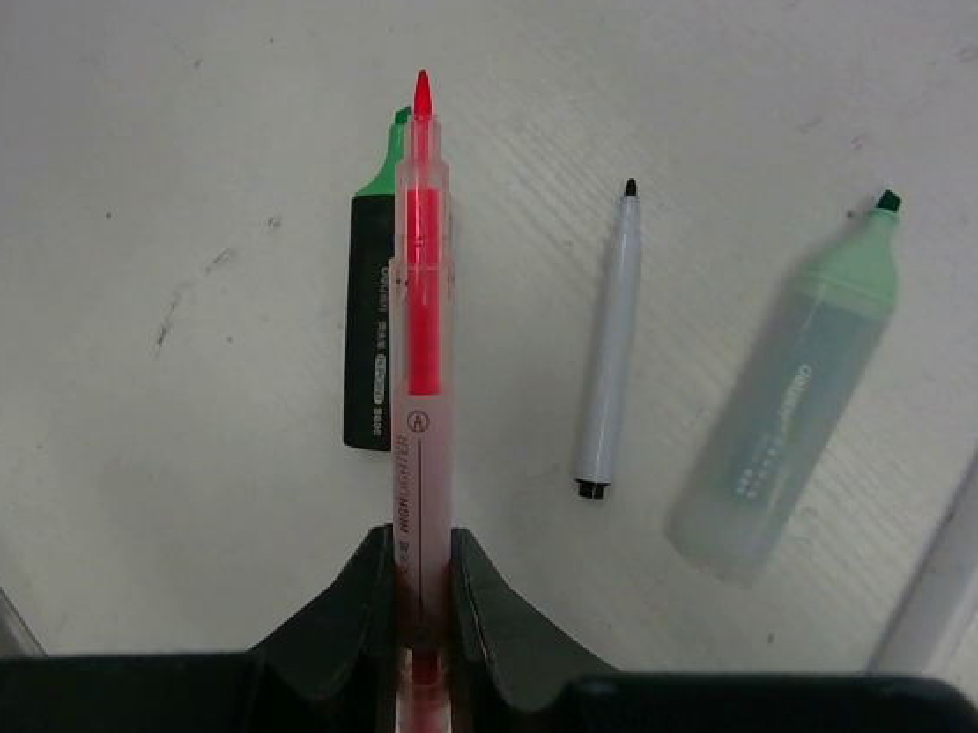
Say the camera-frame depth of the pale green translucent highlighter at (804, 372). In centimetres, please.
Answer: About 17.0 cm.
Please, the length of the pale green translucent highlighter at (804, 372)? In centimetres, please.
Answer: About 10.5 cm.
